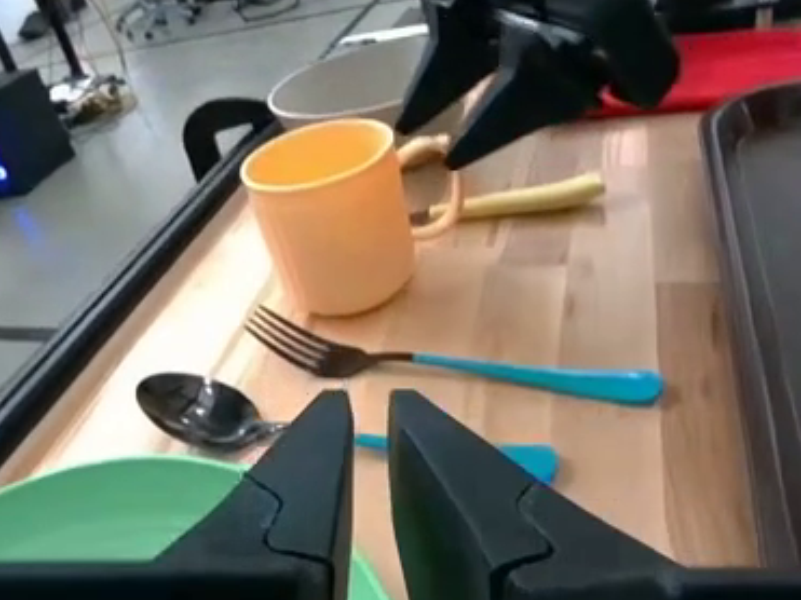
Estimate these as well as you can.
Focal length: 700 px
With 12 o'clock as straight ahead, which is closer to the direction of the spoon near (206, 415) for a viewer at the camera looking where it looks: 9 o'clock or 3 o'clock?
9 o'clock
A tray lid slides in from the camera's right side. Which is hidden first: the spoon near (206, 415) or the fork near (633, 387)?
the fork
